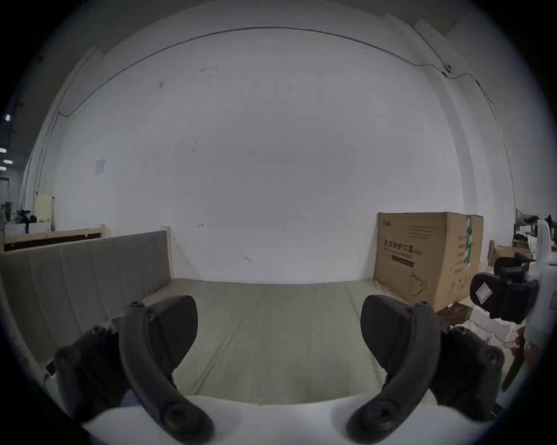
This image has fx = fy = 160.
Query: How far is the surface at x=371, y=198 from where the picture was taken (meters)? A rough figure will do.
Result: 1.06
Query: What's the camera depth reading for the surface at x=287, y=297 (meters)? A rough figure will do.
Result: 0.85
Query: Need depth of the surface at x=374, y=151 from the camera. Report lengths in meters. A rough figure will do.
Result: 1.04
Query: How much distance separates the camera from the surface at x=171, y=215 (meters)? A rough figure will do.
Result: 1.04
